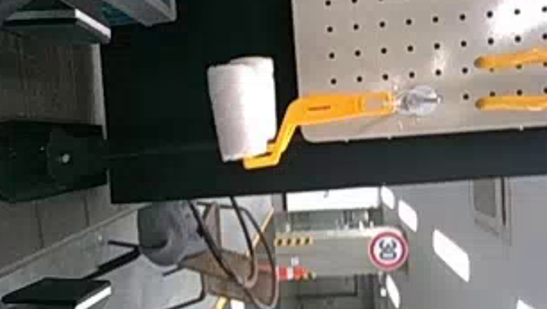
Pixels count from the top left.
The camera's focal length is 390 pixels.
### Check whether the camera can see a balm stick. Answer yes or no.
No.

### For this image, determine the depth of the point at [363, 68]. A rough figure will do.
0.43 m.

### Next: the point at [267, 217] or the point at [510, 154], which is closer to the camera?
The point at [510, 154].

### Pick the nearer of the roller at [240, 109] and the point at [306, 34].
The roller at [240, 109].

